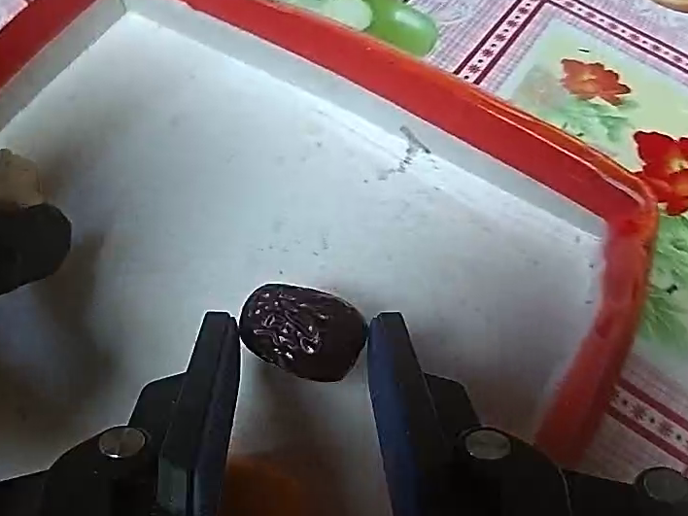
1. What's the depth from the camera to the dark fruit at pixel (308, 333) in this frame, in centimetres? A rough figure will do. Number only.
11
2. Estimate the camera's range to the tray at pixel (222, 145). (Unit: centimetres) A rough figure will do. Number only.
18
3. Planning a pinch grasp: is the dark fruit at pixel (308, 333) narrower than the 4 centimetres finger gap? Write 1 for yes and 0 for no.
1
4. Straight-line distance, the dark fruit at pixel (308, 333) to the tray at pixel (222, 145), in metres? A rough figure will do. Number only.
0.08
